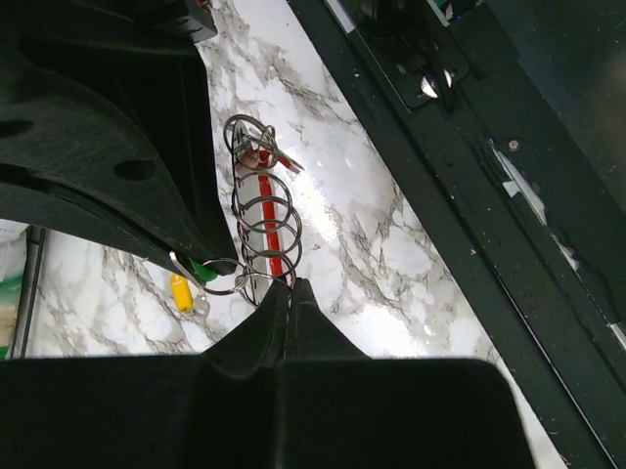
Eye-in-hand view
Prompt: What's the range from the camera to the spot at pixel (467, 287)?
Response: 389 mm.

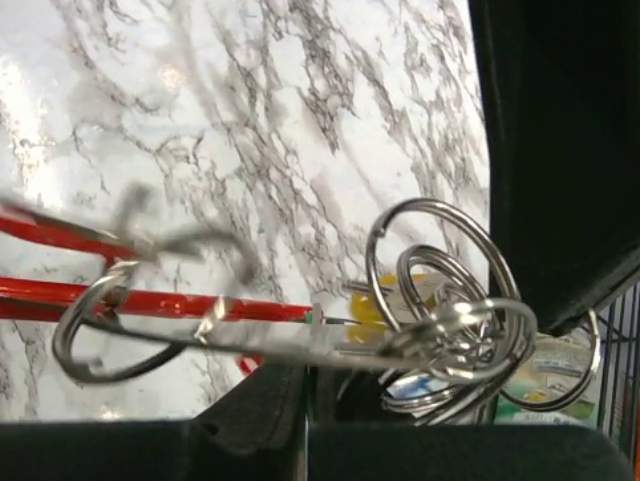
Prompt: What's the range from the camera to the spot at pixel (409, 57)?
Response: 612 mm.

